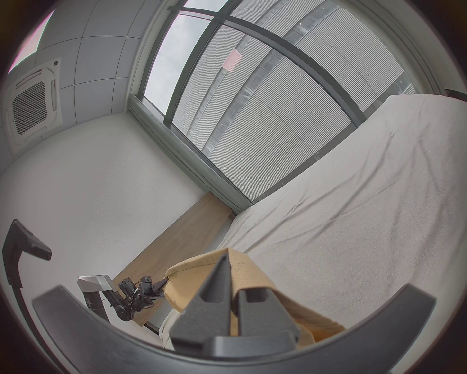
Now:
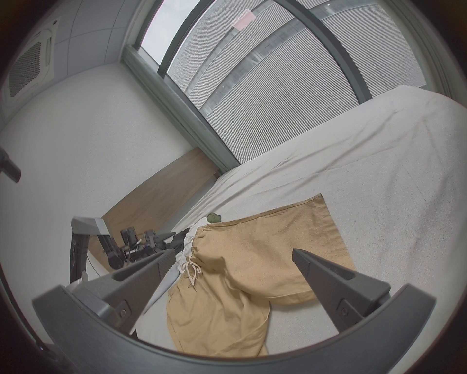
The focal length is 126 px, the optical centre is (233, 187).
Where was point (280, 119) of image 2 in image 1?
[285, 157]
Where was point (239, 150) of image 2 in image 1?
[248, 188]
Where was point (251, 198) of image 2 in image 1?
[274, 247]
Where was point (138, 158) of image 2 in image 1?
[154, 208]
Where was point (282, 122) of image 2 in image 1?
[287, 159]
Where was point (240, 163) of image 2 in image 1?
[252, 202]
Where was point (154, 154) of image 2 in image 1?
[169, 204]
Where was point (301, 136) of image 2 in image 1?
[309, 173]
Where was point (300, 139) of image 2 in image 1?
[308, 176]
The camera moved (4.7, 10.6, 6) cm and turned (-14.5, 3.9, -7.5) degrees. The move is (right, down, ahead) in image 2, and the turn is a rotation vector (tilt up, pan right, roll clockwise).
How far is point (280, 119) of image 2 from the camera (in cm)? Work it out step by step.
In image 1: (285, 157)
Lens distortion: too large to triangulate
Depth by eye ≈ 100.1 cm
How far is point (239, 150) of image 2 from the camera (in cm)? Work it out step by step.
In image 1: (248, 188)
Lens distortion: small
Corrected for the turn = (248, 188) rotated by (14.5, -3.9, 7.5) degrees = (242, 157)
Shift in y = 157 − 150 = 7 px, too small to triangulate
Depth by eye ≈ 139.7 cm
